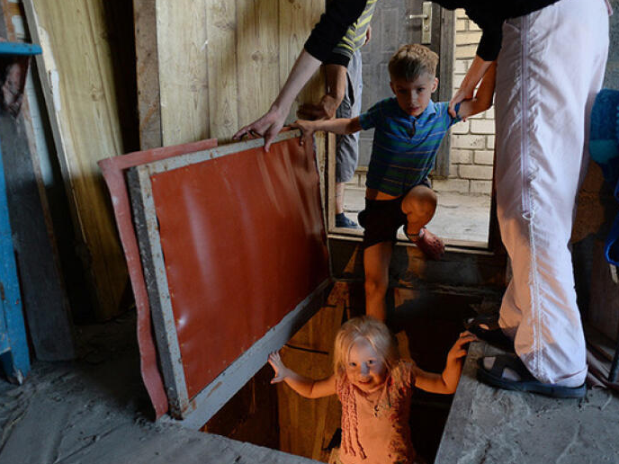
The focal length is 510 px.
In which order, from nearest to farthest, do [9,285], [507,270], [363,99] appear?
1. [9,285]
2. [507,270]
3. [363,99]

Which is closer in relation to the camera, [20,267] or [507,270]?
[20,267]

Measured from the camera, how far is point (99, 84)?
2.59m

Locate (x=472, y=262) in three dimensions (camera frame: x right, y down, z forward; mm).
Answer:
(895, 164, 2723)

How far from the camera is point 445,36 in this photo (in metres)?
5.13

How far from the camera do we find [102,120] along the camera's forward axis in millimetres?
2613

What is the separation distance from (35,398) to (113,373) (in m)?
0.27

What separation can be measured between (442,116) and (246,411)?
221cm

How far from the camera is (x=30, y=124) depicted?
2047 mm

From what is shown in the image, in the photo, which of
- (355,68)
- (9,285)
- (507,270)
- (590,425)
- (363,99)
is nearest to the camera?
(590,425)

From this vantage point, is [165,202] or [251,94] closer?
[165,202]

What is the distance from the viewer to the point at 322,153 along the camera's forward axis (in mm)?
2971

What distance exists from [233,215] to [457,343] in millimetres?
1053

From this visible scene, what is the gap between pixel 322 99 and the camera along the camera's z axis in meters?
2.73

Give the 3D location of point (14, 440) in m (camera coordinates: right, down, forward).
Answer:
(-0.90, 0.64, 1.64)

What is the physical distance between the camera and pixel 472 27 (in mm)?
5249

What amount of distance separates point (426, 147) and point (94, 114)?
1.66 meters

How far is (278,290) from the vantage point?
236cm

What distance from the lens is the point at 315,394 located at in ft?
8.36

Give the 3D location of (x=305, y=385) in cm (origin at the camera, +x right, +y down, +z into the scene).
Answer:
(-1, 76, 256)

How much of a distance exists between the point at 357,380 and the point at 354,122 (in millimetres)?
1241

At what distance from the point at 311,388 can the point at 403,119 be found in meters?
1.40
